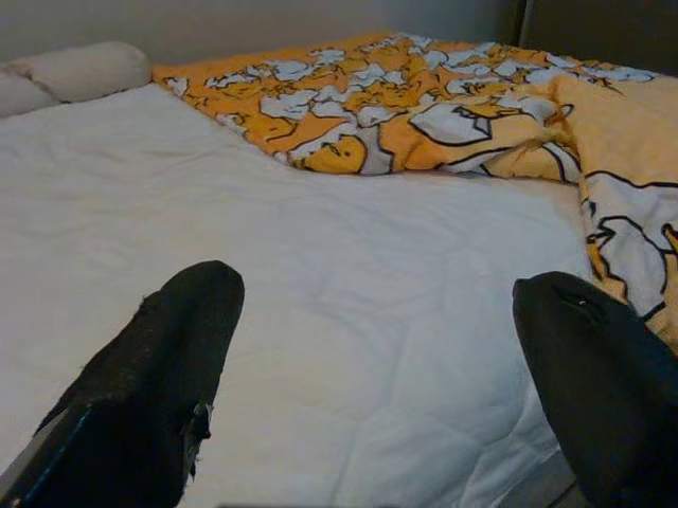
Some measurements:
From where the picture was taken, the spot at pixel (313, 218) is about 22.0 in away.
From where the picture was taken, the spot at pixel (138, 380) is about 2.4 in away.
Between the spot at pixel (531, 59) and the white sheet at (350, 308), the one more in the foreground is the white sheet at (350, 308).
